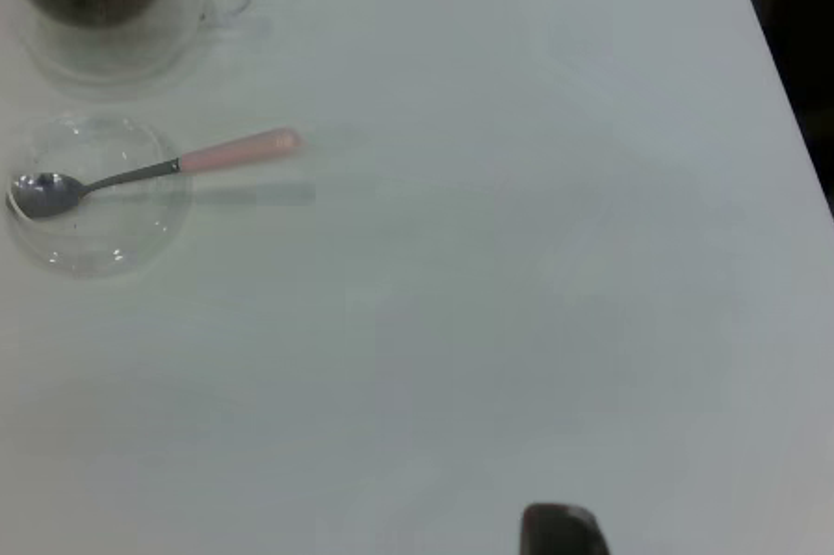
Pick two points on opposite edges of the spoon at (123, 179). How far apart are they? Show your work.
Real span: about 13.9 cm
Opposite edges: (13, 200), (294, 149)
Span in the image = sqrt((294 - 13)^2 + (200 - 149)^2) = 286 px
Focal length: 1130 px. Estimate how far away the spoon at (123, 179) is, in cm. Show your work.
Depth = focal length * real span / span in the image = 1130 * 13.9 / 286 = 54.9 cm
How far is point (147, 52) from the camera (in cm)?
58.9
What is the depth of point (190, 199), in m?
0.551
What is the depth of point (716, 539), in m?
0.460
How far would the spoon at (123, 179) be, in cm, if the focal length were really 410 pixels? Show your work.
Depth = focal length * real span / span in the image = 410 * 13.9 / 286 = 19.9 cm
